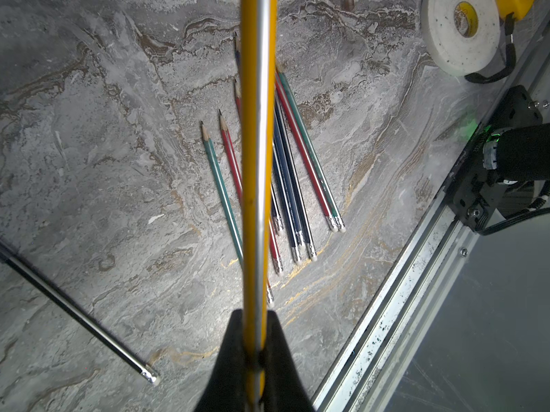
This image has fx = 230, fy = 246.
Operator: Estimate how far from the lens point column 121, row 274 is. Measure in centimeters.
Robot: Approximately 19.1 cm.
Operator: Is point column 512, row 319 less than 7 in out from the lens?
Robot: no
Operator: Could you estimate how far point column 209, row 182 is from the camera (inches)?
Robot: Close to 8.3 in.
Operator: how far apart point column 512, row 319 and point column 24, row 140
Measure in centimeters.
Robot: Around 60.0 cm.
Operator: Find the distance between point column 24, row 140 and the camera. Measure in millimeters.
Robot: Around 162 mm.
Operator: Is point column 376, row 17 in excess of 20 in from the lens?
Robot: no
